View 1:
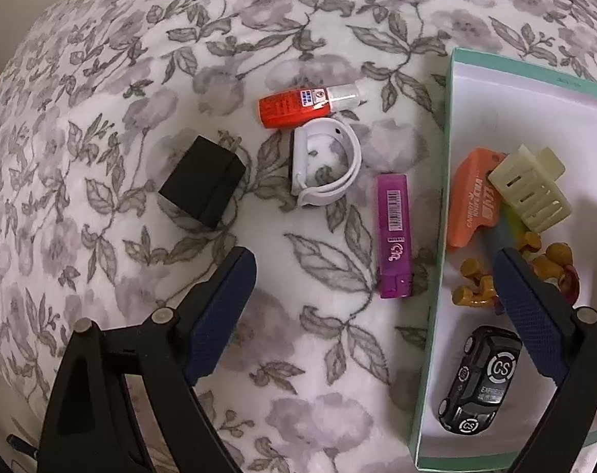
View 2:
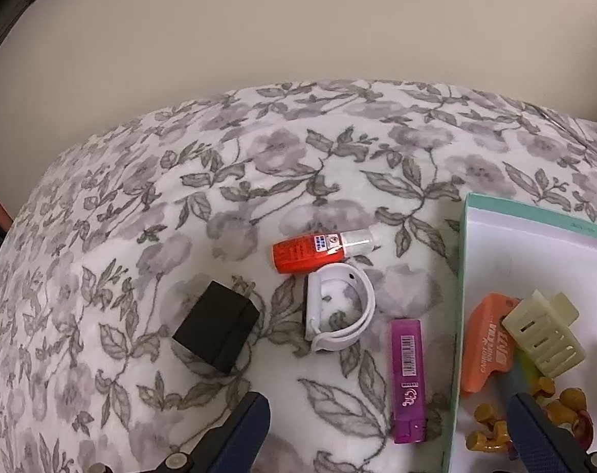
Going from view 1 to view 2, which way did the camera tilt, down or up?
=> up
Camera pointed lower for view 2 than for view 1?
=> no
